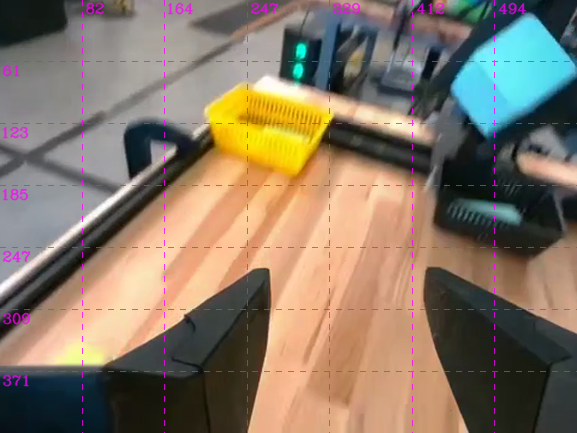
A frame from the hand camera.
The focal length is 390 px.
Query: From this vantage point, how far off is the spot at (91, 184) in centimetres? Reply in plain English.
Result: The camera is 180 cm from the spot at (91, 184).
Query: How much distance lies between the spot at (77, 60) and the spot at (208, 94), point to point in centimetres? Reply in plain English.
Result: It comes to 97 cm.
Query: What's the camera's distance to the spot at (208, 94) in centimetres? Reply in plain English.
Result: Around 262 cm.
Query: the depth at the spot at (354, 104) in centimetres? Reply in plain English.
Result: It's about 72 cm away.
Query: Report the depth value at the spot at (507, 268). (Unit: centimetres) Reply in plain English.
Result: That's 44 cm.
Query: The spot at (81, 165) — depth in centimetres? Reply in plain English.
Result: 190 cm or so.
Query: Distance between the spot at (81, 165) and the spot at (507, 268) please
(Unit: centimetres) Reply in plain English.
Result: It comes to 193 cm.
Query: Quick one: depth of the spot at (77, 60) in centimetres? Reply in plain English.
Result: 277 cm.
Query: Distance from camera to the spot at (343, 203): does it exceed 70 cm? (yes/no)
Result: No.
